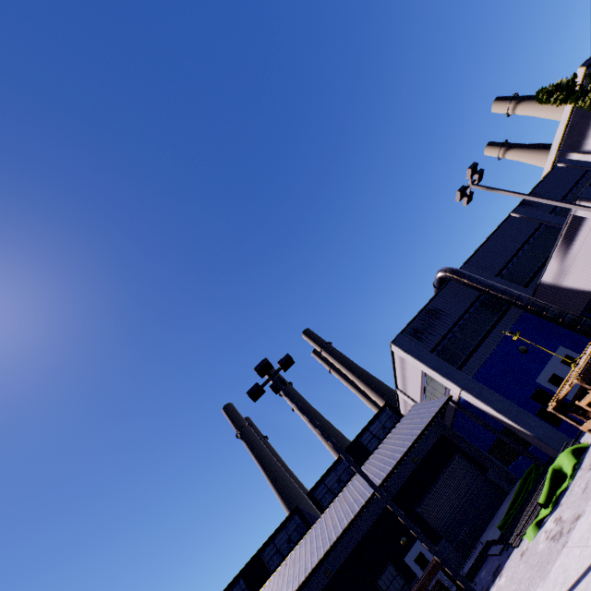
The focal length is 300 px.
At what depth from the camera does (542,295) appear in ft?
61.8

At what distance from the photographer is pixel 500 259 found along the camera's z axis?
22.5m

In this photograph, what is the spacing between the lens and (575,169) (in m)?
26.2

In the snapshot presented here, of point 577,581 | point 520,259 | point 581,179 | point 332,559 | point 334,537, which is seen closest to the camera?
point 577,581

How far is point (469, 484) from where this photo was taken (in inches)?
813

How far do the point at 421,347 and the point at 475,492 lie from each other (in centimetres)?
1077

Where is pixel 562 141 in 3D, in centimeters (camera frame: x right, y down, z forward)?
(3803, -2187, 4203)

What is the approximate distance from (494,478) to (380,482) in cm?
946

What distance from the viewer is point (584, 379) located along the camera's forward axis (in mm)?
10016

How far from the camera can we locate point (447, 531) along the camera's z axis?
1948cm

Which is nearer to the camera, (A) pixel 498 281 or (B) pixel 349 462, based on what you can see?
(B) pixel 349 462

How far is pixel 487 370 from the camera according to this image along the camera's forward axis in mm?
17906

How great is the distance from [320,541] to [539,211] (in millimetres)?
29039

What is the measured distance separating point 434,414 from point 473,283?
9353 mm

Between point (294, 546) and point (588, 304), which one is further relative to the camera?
point (294, 546)

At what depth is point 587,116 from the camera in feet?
126

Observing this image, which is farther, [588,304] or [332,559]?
[332,559]

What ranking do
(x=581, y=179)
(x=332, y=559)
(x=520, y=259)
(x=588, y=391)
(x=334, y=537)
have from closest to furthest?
(x=588, y=391), (x=334, y=537), (x=332, y=559), (x=520, y=259), (x=581, y=179)

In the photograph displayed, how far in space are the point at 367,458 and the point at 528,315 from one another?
17118mm

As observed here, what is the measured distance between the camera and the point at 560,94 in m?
25.7

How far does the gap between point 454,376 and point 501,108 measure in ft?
180

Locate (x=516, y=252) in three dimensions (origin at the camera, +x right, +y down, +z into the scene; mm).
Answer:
(16887, -3279, 22562)

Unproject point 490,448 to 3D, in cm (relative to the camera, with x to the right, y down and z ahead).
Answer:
(1370, 1072, 2073)
